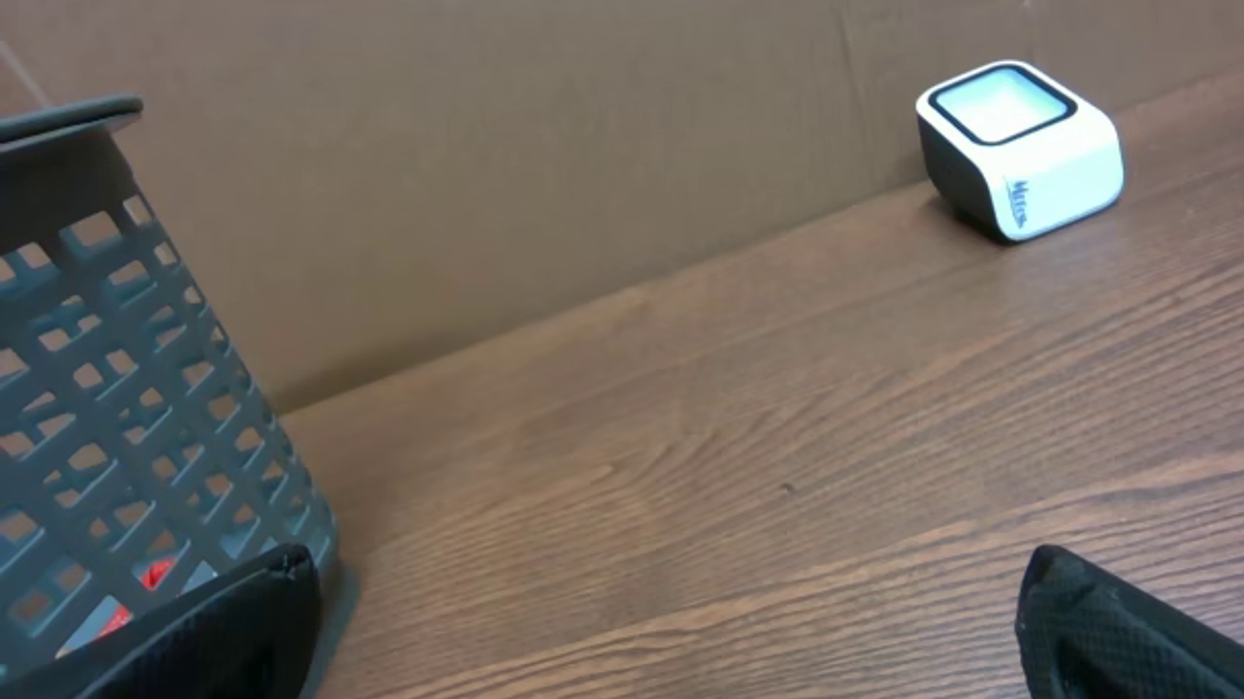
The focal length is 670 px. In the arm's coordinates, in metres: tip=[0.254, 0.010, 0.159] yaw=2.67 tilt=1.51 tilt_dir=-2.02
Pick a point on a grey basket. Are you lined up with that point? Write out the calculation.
Grey basket: pixel (156, 486)
Spot straight below the gripper: below the image
Gap right in the image ≈ -0.227 m
Gap up in the image ≈ 0.138 m
Image right, in the arm's axes = (cos(yaw), sin(yaw)) = (cos(2.67), sin(2.67)) = (-0.891, 0.454)
Image up, in the arm's axes = (-sin(yaw), cos(yaw)) = (-0.454, -0.891)
Move = gap right * image right + gap up * image up = -0.227 * (-0.891, 0.454) + 0.138 * (-0.454, -0.891) = (0.140, -0.226) m
Target = tip + move = (0.254, 0.010) + (0.140, -0.226) = (0.394, -0.216) m
Length of the move = sqrt(0.140^2 + (-0.226)^2) = 0.266 m
Lined up (within 0.02 m)? 0.266 >= 0.02, so no
